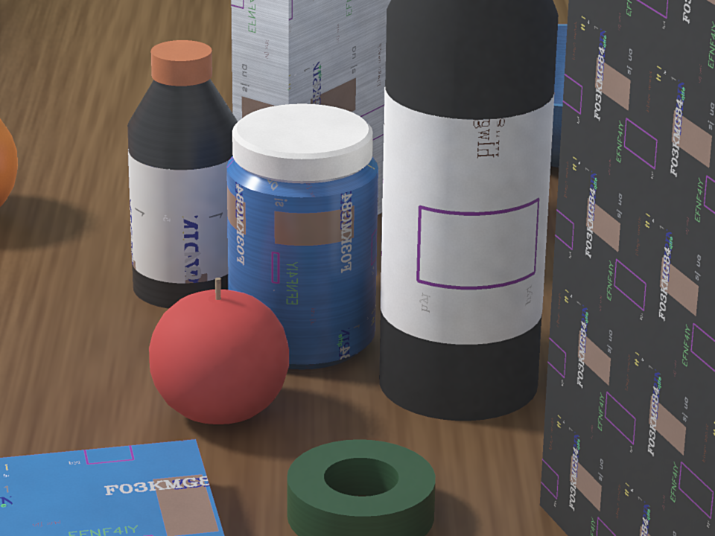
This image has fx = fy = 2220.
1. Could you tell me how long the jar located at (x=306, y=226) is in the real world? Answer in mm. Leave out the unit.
128
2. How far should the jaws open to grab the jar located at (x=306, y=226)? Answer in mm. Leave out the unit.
71
